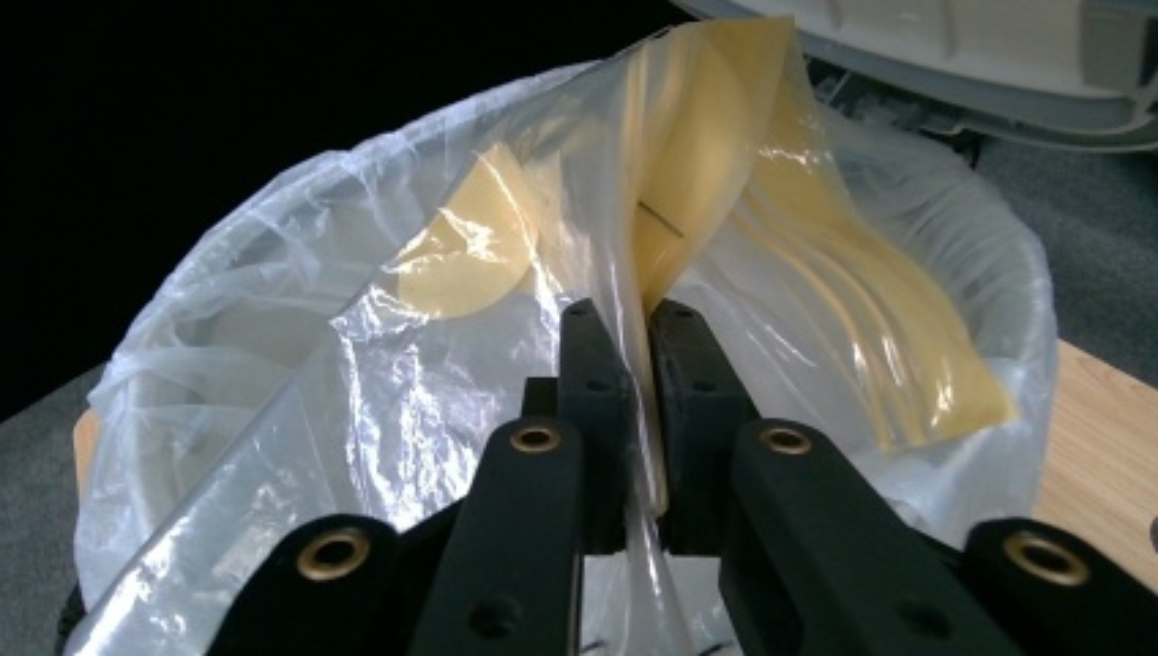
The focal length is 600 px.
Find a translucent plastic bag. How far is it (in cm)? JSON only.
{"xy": [326, 310], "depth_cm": 18.7}
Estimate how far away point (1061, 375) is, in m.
0.38
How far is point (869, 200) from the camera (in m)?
0.16
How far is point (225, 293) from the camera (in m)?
0.17
